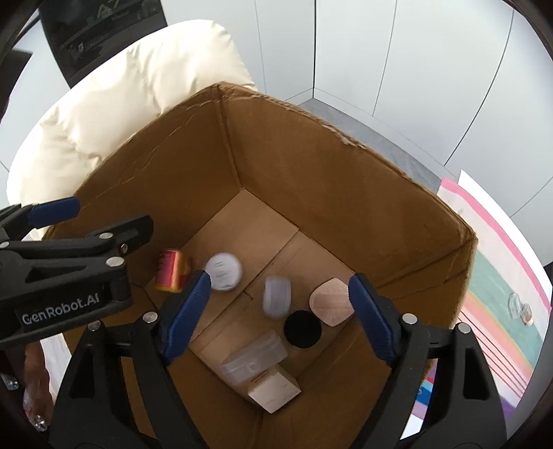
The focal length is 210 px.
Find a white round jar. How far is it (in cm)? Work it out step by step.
Pixel: (224, 271)
Edge pixels: (217, 253), (231, 290)
Span in the image = sqrt((231 - 217)^2 + (290 - 253)^2) = 40 px
Real span ≈ 5.1 cm
Depth = focal length * real span / span in the image = 210 * 5.1 / 40 = 26.8 cm
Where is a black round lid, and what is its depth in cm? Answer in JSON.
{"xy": [302, 328], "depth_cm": 27.1}
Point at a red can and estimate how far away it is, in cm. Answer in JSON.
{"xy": [171, 271], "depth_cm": 26.3}
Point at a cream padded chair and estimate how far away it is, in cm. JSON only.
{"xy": [121, 89], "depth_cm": 23.1}
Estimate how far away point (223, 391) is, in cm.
21.3
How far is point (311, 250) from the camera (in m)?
0.328
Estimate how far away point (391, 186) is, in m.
0.150
